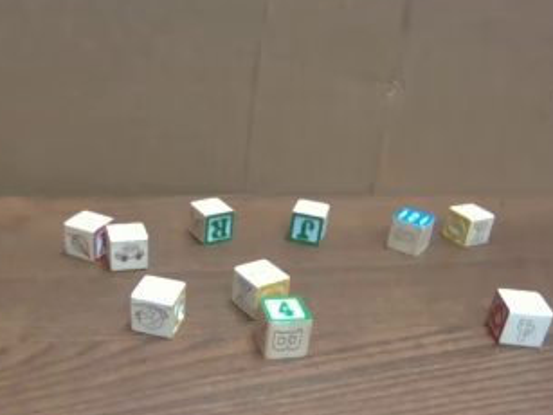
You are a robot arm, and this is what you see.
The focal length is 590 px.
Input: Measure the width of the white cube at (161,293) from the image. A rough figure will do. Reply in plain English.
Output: Maybe 4 cm.
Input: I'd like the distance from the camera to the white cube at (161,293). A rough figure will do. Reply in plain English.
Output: It's roughly 40 cm from the lens.
